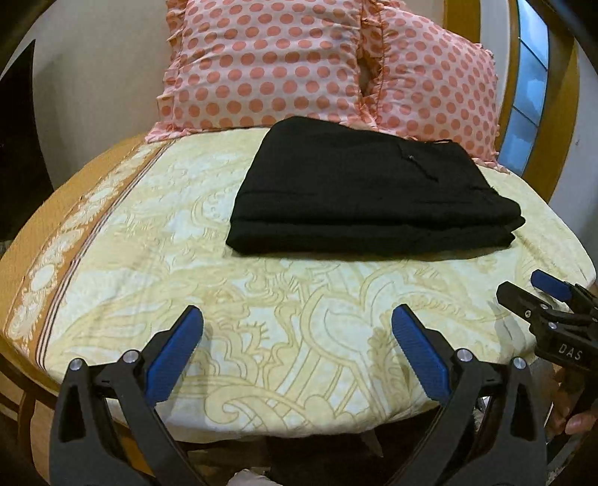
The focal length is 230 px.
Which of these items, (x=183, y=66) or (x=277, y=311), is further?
(x=183, y=66)

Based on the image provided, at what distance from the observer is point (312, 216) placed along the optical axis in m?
0.16

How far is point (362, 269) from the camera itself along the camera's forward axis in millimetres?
153

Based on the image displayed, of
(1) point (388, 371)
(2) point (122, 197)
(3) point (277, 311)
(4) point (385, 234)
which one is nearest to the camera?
(1) point (388, 371)

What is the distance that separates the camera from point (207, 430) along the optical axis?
74mm

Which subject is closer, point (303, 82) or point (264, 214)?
point (264, 214)

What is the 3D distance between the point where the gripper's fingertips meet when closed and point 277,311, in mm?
13

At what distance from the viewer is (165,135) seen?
15.44 inches

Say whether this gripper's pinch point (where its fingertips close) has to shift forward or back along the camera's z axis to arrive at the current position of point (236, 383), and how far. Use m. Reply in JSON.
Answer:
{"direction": "back", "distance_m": 0.039}

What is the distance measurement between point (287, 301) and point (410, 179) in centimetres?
17.2

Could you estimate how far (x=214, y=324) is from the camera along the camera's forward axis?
0.12 m

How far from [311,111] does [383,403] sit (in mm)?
467

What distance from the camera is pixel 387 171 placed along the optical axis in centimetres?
21.6

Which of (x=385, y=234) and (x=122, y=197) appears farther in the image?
(x=122, y=197)

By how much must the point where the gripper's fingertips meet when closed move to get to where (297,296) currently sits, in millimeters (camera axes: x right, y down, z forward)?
(-1, -4, 4)

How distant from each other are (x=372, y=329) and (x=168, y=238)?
160 mm

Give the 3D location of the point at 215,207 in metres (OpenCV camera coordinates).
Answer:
(-0.076, -0.033, 0.196)

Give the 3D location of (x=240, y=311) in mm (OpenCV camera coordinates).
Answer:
(-33, 38, 123)

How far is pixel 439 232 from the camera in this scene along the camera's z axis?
0.16 meters

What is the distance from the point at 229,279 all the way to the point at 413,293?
121mm

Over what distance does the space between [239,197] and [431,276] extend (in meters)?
0.16

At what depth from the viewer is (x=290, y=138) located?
0.25 metres

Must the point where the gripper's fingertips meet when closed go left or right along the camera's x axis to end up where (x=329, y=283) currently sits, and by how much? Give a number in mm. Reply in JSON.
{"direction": "right", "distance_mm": 20}

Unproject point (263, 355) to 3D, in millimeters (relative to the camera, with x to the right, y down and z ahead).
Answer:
(-18, 56, 105)

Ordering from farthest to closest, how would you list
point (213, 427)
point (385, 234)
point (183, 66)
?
point (183, 66), point (385, 234), point (213, 427)

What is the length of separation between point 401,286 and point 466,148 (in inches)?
20.83

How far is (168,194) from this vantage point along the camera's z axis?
0.703ft
